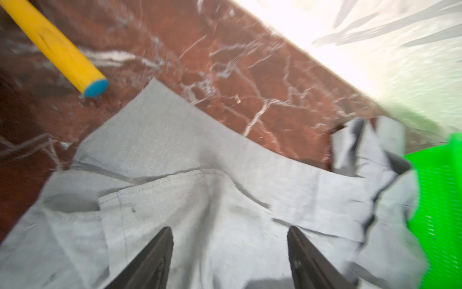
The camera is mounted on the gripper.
Query: Forward gap along the approach axis between gripper tips and the yellow stick? In centimeters, please. Format: JSON
Result: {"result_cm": 10.5}
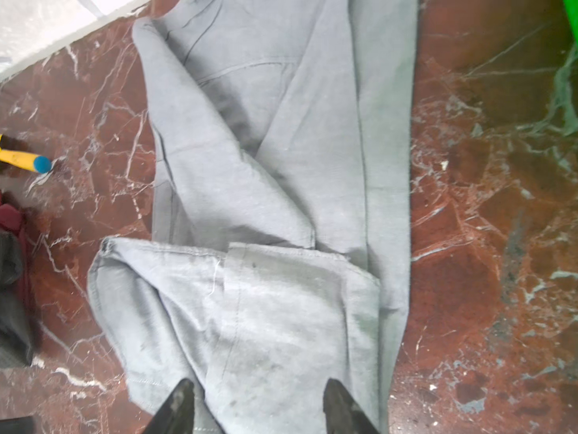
Query: Forward gap along the approach axis between gripper tips and the grey cloth at (279, 96)? In centimeters, please. Format: JSON
Result: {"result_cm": 22.5}
